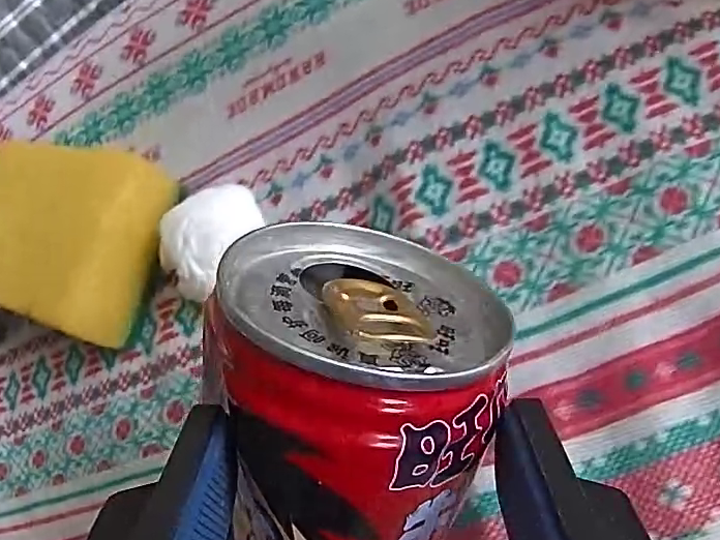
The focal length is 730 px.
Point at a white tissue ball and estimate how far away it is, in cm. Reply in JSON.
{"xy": [196, 235], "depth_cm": 20.5}
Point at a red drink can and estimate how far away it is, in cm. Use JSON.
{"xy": [356, 357], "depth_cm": 9.7}
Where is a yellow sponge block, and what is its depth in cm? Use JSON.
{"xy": [57, 244], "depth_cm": 22.5}
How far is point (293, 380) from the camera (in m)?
0.093
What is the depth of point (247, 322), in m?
0.097
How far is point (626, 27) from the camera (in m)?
0.188
